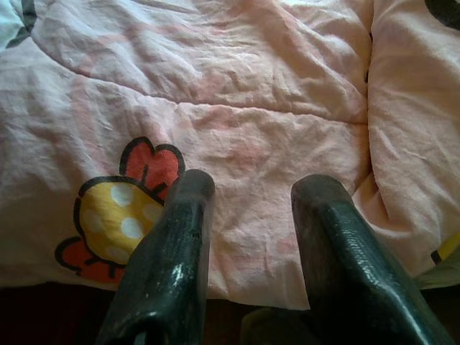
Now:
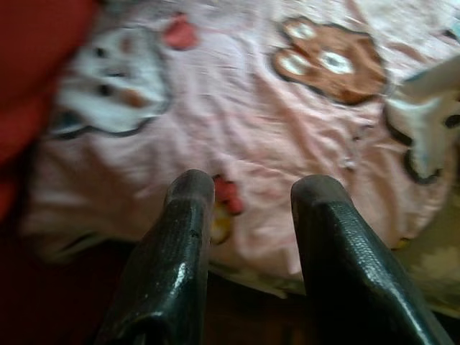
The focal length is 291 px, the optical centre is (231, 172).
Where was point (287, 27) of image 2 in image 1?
out of view
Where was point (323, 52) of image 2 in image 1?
out of view
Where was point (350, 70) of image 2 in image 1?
out of view
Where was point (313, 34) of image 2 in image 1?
out of view
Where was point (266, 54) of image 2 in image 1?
out of view
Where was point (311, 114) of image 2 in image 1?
out of view
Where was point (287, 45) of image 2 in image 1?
out of view
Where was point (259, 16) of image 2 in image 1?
out of view
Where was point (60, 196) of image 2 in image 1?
out of view
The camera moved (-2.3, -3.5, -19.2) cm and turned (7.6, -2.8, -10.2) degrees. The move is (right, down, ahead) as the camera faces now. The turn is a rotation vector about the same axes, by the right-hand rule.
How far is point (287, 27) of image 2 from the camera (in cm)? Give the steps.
Match in image 1: out of view, so can't triangulate
Depth by eye ≈ 54.7 cm
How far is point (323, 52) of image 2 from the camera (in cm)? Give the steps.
Match in image 1: out of view, so can't triangulate
Depth by eye ≈ 53.1 cm
